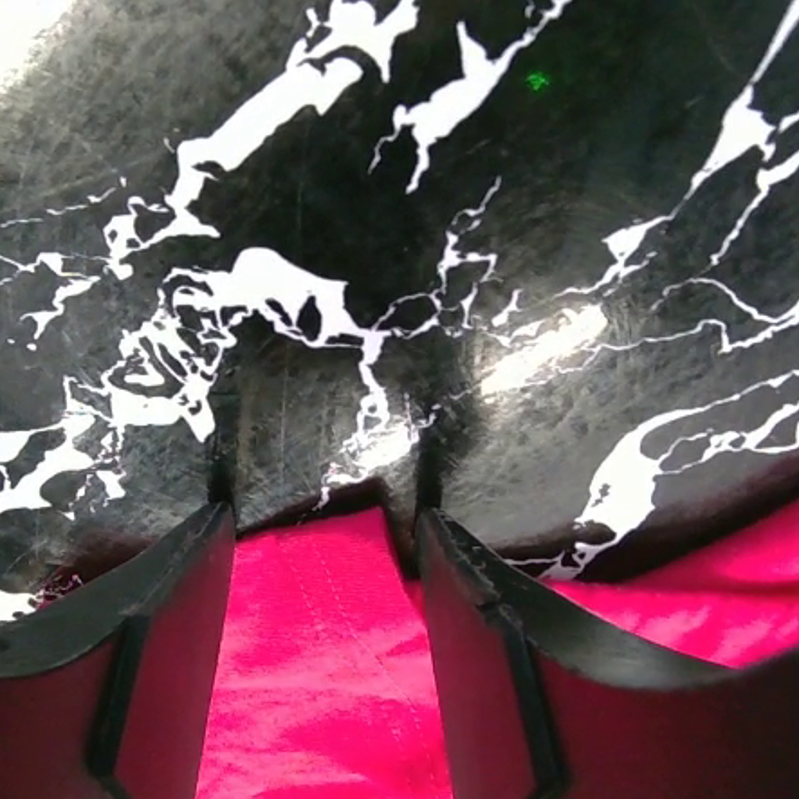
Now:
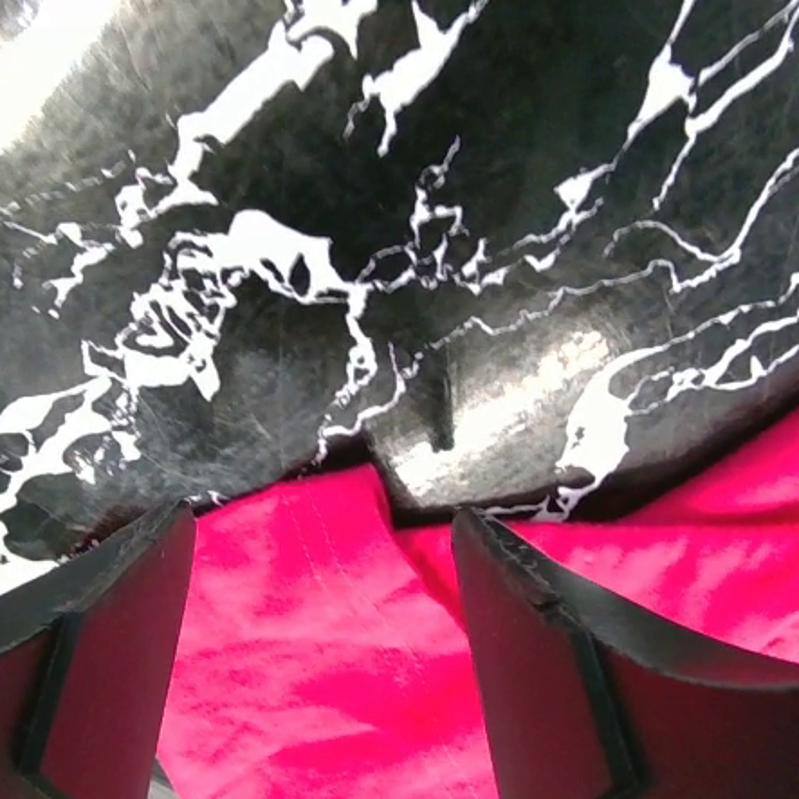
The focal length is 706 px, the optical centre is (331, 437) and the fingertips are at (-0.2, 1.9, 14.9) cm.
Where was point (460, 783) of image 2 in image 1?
out of view
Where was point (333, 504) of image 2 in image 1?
[338, 551]
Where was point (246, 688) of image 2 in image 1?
[232, 731]
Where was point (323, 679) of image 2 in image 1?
[315, 725]
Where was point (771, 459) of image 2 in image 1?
out of view
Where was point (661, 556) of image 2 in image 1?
[682, 623]
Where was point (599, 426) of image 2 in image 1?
[626, 484]
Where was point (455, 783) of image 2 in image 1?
out of view
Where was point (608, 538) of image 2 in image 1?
[628, 602]
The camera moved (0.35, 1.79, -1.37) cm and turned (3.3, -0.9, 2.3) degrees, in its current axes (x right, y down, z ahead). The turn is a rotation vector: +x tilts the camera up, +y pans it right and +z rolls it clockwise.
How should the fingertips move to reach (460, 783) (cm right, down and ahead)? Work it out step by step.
Same point in image 1: out of view, so can't triangulate
Depth by eye ≈ 17.5 cm
Right of the camera ≈ 3.3 cm
Down from the camera ≈ 8.7 cm
From the fingertips = (right, down, depth) − fingertips = (3.3, 8.7, 17.5) − (-0.2, 1.9, 14.9) = (3.5, 6.8, 2.6) cm
Between the fingers? no
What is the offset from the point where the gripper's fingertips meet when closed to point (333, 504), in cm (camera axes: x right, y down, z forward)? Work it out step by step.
Same point in image 1: (338, 551)
Lens distortion: small
Corrected for the turn = (338, 551) rotated by (-3.3, 0.9, -2.3) degrees = (355, 593)
Parallax in y = 593 − 504 = 89 px
Pixels from centre = 593 − 437 = 156 px
Depth = (focal length × move down − pixels from centre × move ahead) ÷ parallax = (706 × 1.79 − 156 × (-1.37)) ÷ 89 = (1263.74 − (-213.72)) ÷ 89 = 1477.46 ÷ 89 = 16.6 cm
Right of the camera = (x − centre x) × depth ÷ focal length = (333 − 331) × 16.6 ÷ 706 = 0.0 cm
Down from the camera = (y − centre y) × depth ÷ focal length = (504 − 437) × 16.6 ÷ 706 = 1.6 cm
From the fingertips = (right, down, depth) − fingertips = (0.0, 1.6, 16.6) − (-0.2, 1.9, 14.9) = (0.2, -0.3, 1.7) cm
Between the fingers? maybe
